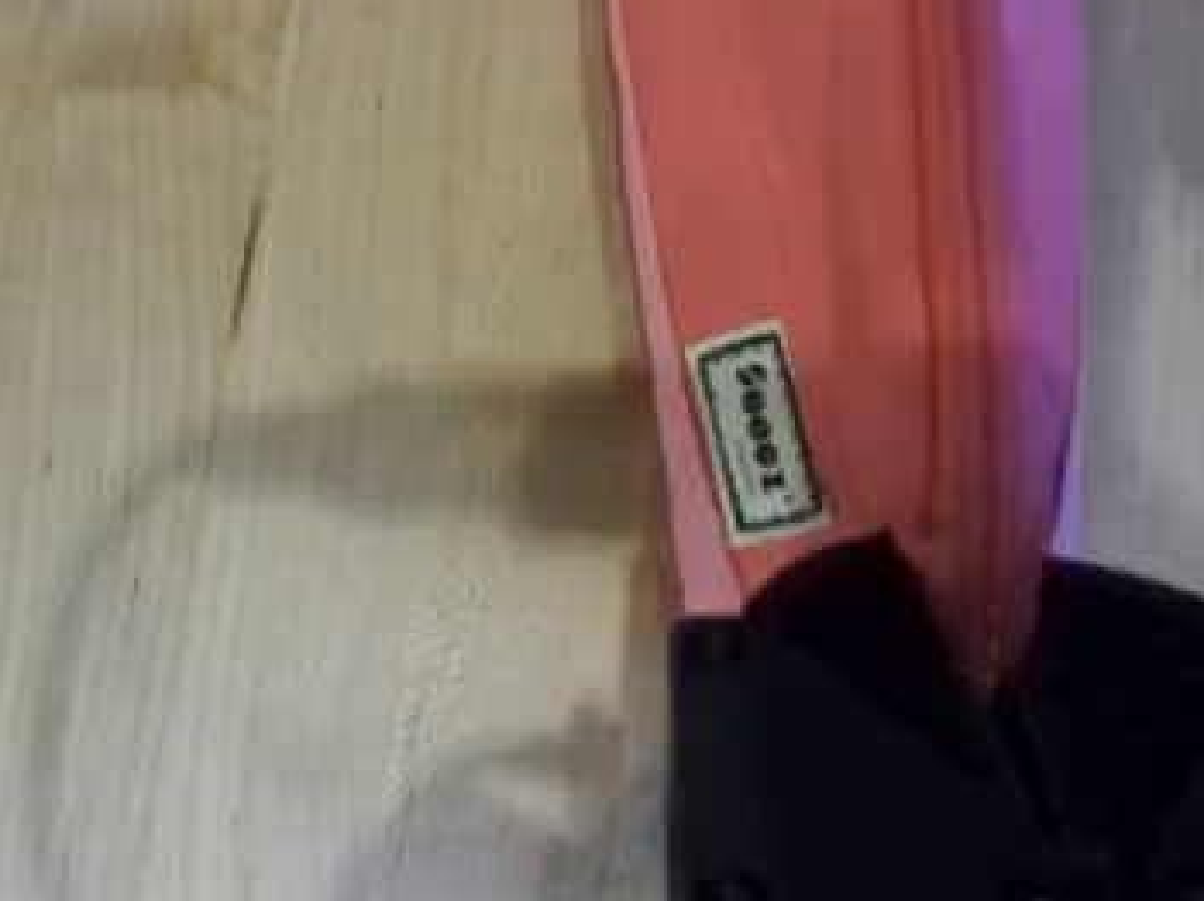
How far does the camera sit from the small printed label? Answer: About 21.4 cm.
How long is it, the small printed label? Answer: About 3.6 cm.
